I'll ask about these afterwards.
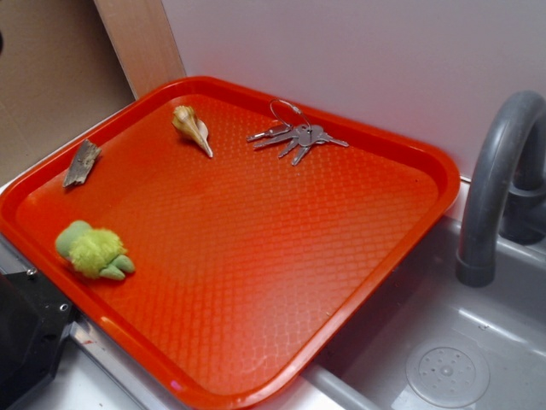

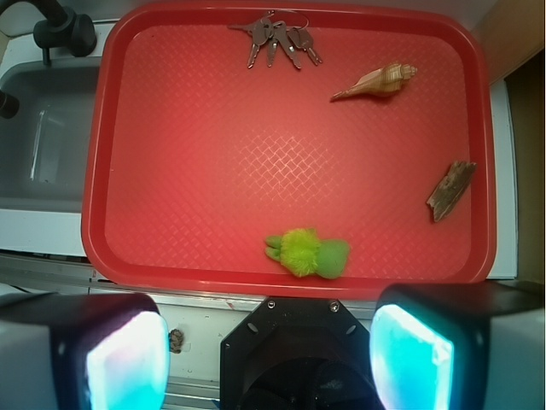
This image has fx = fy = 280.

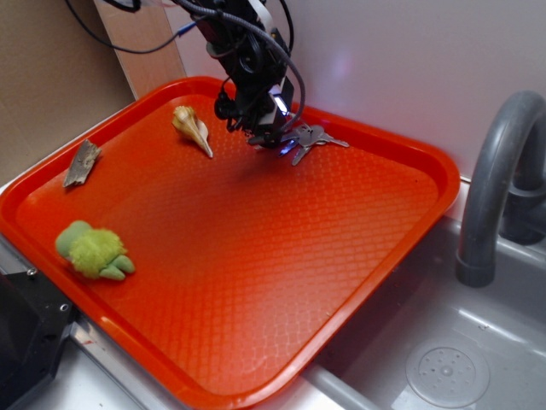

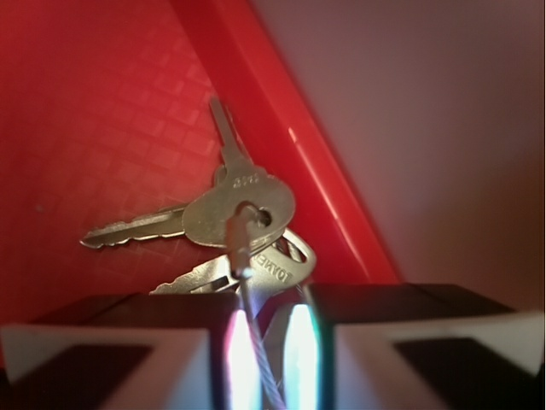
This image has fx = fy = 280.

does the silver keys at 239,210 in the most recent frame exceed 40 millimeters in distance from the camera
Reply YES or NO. YES
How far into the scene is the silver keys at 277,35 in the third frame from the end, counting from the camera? 303 millimeters
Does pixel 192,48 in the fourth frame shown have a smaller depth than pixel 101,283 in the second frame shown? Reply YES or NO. YES
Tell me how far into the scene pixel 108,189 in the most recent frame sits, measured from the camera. 84 millimeters
